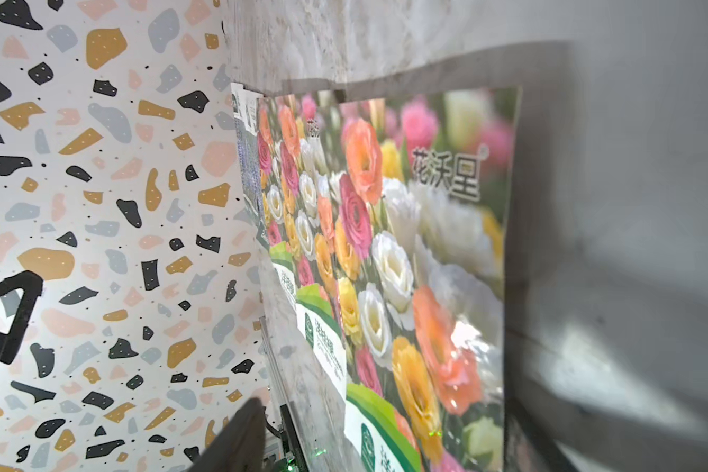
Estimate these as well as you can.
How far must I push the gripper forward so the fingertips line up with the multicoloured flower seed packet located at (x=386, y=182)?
Something like 4.8 cm.
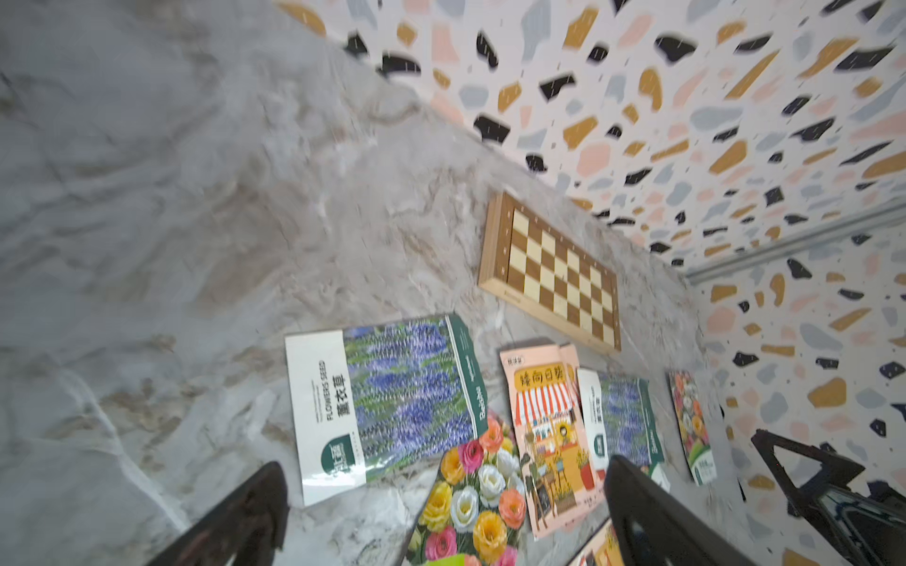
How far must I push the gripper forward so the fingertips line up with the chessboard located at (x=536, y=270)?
Something like 30.9 cm.
